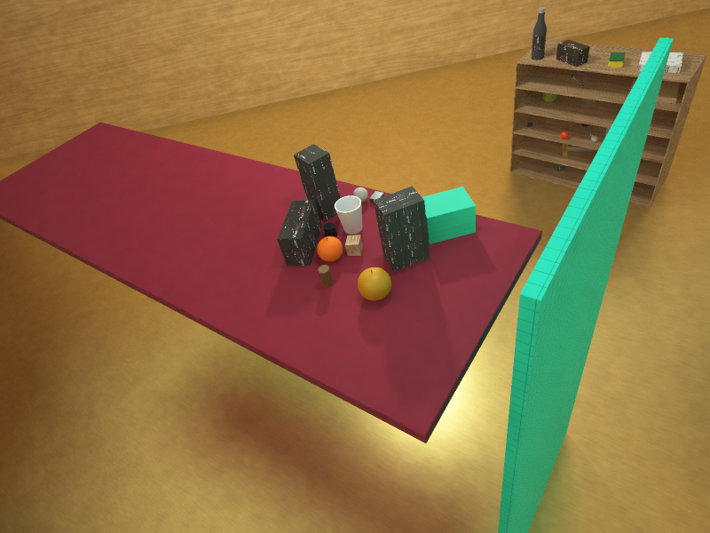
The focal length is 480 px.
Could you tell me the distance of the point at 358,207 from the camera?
123.5 cm

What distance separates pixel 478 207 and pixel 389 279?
1.761m

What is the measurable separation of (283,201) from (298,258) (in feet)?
1.014

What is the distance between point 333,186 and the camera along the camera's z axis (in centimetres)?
130.7

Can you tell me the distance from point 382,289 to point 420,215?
0.610 feet

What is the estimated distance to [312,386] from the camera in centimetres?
204.1

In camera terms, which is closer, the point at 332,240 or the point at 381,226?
the point at 381,226

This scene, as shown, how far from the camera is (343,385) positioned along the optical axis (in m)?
0.962

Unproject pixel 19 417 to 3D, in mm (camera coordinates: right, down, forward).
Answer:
(-1536, 692, 2198)

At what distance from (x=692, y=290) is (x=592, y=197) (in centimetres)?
192.2

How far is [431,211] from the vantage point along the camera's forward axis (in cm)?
116.7

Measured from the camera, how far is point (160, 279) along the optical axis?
51.13 inches

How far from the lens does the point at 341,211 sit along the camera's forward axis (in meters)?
1.233

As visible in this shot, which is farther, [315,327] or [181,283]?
[181,283]

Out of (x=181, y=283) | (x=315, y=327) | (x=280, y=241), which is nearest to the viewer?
(x=315, y=327)

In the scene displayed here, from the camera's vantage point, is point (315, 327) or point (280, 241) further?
point (280, 241)

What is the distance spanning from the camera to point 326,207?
1.326m

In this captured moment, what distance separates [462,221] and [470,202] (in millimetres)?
51

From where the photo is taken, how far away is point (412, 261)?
1.164m

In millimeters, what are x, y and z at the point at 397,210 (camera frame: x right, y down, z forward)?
(92, -123, 1048)

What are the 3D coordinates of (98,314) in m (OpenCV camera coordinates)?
(-1.393, 0.262, 2.605)

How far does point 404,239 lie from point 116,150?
1.397 m

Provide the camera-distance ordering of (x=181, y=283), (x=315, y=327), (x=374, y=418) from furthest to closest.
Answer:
1. (x=374, y=418)
2. (x=181, y=283)
3. (x=315, y=327)
